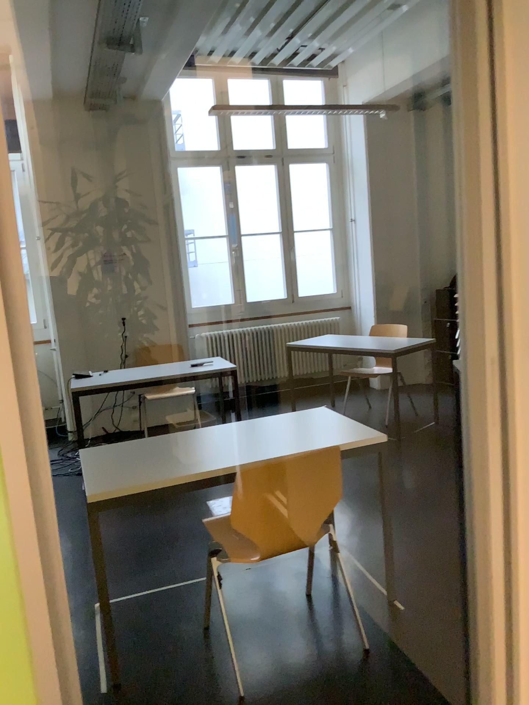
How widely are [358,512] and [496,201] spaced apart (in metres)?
1.36

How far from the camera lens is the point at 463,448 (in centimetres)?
153

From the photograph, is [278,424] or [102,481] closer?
[102,481]

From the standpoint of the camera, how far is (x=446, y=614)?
5.78 ft

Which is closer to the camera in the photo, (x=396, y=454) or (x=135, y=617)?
(x=396, y=454)

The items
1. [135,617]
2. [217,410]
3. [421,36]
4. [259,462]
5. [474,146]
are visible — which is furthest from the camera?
[217,410]

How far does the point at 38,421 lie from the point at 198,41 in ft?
11.1

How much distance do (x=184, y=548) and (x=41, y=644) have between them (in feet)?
6.55

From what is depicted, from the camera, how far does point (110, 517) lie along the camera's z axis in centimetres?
348

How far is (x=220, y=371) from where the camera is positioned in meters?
4.44

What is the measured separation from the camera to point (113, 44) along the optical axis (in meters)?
3.82

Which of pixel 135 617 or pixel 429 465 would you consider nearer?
pixel 429 465

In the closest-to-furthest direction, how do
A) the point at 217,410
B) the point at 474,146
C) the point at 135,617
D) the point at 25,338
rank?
the point at 25,338, the point at 474,146, the point at 135,617, the point at 217,410

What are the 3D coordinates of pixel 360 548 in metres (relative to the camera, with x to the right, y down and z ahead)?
(0.38, 0.80, 2.31)

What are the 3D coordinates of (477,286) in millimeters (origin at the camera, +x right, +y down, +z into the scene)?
(512, -140, 1408)

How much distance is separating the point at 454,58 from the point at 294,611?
212 centimetres

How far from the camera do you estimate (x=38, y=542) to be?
1107mm

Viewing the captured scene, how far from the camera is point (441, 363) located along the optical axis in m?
1.65

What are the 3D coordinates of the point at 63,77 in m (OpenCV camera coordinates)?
(-1.45, -1.95, 4.27)

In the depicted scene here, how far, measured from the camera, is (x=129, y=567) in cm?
292

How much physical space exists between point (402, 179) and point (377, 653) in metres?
1.67

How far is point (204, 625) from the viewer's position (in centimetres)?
241

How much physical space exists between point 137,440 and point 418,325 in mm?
1381
